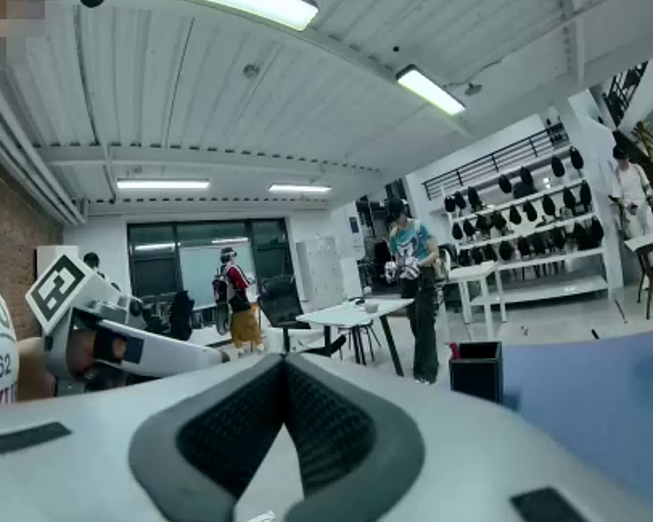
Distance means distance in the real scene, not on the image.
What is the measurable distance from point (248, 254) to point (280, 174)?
5.770 feet

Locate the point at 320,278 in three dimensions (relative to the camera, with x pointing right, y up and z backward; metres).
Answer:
(-0.111, -0.365, -4.981)

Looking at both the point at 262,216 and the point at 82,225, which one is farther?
the point at 262,216

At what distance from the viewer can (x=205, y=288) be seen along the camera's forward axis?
3978mm

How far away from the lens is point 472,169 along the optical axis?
730.7 cm

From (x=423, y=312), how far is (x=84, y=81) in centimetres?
332.8

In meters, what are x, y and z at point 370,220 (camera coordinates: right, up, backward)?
(0.957, 0.845, -5.149)

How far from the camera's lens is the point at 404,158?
412.8 cm

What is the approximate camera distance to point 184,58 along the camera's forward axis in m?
1.227

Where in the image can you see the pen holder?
(478, 370)

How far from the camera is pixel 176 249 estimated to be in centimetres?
372.2

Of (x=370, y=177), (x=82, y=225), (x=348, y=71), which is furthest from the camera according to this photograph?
(x=370, y=177)

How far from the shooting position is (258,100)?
194.6 cm

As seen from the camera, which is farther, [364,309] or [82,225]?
[82,225]

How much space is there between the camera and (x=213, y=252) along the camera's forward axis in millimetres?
4125

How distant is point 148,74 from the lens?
4.019ft

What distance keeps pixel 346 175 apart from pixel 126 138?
3.290 meters

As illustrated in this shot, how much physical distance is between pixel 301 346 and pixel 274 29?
2.262 m
